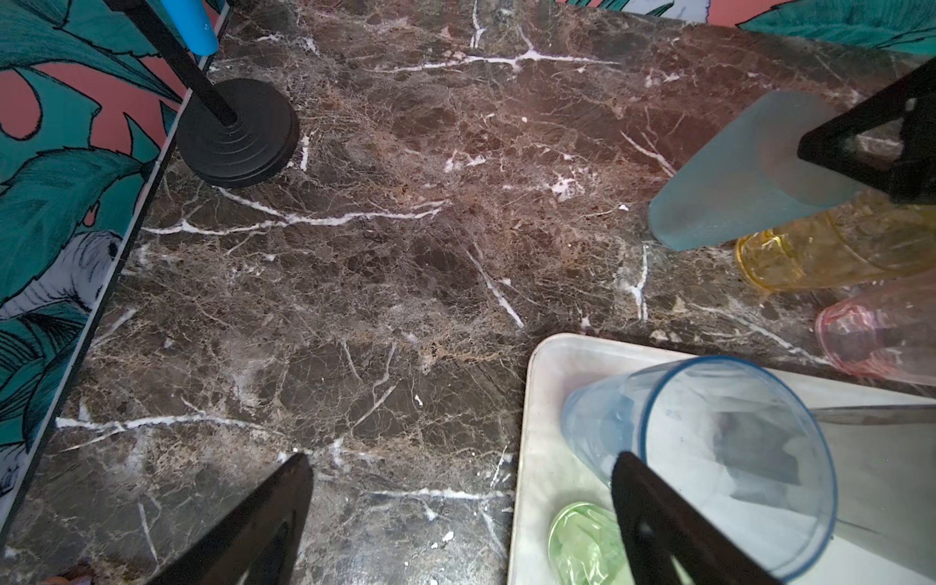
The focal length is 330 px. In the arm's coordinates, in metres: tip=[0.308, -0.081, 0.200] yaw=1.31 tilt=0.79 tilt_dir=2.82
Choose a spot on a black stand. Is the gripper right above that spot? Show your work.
Black stand: pixel (238, 123)
Where the gripper would land: (447, 424)
Gap right in the picture ≈ -0.205 m
Gap up in the picture ≈ 0.257 m
Picture right, in the arm's axes = (cos(yaw), sin(yaw)) = (cos(1.31), sin(1.31)) = (0.258, 0.966)
Picture up, in the arm's axes = (-sin(yaw), cos(yaw)) = (-0.966, 0.258)
Move = gap right · picture right + gap up · picture up = -0.205 · (0.258, 0.966) + 0.257 · (-0.966, 0.258) = (-0.301, -0.132) m
Target = tip + move = (0.308, -0.081) + (-0.301, -0.132) = (0.007, -0.213) m
Distance to move = √((-0.301)² + (-0.132)²) = 0.329 m
Lined up (within 0.02 m)? 0.329 ≥ 0.02, so no
